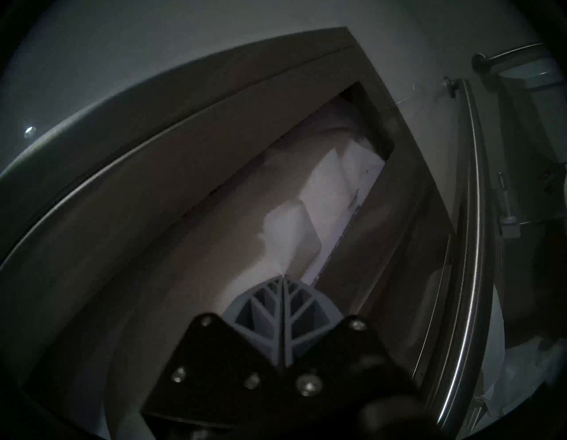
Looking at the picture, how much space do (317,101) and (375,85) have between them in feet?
0.374

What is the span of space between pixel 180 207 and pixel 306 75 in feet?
0.436

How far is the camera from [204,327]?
0.076 meters

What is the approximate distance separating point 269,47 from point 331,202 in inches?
4.57

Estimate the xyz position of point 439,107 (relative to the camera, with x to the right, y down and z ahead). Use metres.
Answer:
(0.359, -0.260, 0.431)

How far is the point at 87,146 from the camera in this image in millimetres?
69

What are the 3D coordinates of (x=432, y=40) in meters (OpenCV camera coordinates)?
(0.589, -0.713, 0.659)

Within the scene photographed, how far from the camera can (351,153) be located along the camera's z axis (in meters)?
0.184

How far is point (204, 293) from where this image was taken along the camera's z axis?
0.364 feet

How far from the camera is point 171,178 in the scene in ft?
0.286

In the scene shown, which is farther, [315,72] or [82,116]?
[315,72]

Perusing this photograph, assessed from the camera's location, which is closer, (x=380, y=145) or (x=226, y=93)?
(x=226, y=93)

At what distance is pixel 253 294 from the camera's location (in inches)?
3.83

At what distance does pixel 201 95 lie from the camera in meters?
0.099

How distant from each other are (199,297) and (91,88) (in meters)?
0.112

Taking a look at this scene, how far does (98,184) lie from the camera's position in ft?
0.231

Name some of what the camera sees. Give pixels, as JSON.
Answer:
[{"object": "toilet seat cover", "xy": [288, 227]}]

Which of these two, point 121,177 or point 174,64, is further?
point 174,64
